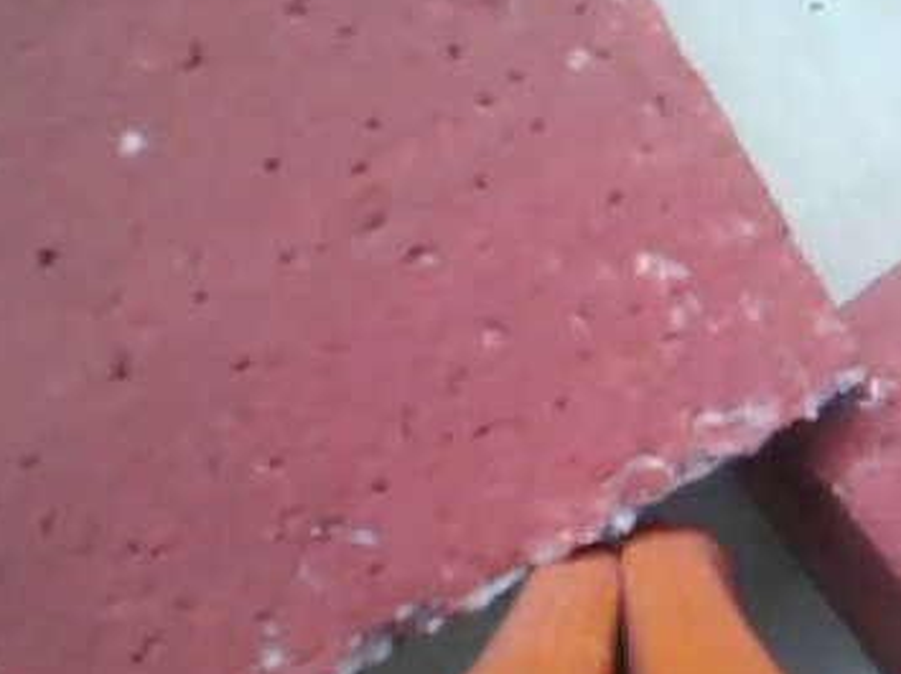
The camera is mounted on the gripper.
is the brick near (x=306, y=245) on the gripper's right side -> Nope
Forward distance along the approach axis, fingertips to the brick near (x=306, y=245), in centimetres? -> 1.3 cm
